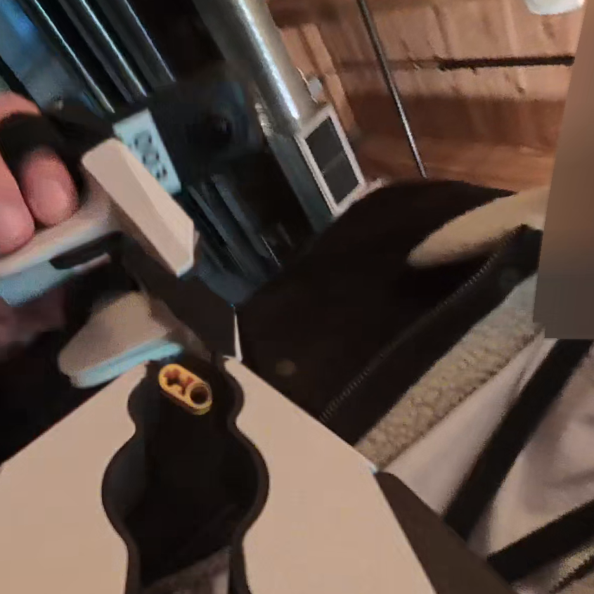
Question: Camera distance of the spot at pixel [237, 416]? Report lengths in centimetres.
Answer: 10.7 cm

Question: What's farther from the viewpoint: the spot at pixel [416, 532] or the spot at pixel [59, 156]?
Answer: the spot at pixel [59, 156]

Question: Say the depth of the spot at pixel [517, 512]. Report lengths in centimetres.
Answer: 28.0 cm

Question: How far from the camera would you say the spot at pixel [91, 412] is? Report lengths in centimetres.
Answer: 10.2 cm

